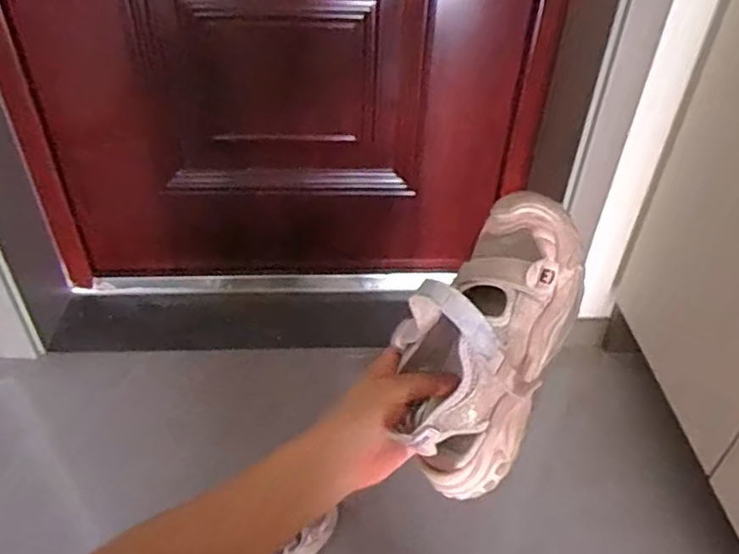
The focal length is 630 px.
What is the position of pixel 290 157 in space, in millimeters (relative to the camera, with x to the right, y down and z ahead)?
(-173, -259, 1369)

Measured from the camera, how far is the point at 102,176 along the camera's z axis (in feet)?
4.37

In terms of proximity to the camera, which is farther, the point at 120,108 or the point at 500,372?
the point at 120,108

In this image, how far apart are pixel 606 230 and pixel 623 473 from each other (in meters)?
0.45

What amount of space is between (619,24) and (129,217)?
1.05 m

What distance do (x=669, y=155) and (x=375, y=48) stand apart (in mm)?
546

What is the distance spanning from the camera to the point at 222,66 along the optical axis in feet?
4.22

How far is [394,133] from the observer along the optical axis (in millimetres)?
1264

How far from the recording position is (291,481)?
449mm

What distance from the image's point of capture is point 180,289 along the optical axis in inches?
59.77

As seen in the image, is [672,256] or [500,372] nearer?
[500,372]

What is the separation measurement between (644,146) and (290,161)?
71.3 centimetres

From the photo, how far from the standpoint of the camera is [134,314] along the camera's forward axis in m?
1.51

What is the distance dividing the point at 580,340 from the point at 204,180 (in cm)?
88.6

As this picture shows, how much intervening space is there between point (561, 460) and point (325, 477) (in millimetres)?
861

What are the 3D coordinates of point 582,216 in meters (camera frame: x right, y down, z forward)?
(0.380, -0.108, 1.120)

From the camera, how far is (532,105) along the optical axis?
46.47 inches

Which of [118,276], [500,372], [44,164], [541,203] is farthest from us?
[118,276]

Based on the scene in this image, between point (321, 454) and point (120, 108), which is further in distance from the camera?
point (120, 108)

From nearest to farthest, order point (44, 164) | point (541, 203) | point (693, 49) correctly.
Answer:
point (541, 203)
point (693, 49)
point (44, 164)

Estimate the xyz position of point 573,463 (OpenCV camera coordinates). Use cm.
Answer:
(38.4, 35.2, 118.4)

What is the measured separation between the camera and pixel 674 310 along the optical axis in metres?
1.20

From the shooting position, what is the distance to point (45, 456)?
44.01 inches
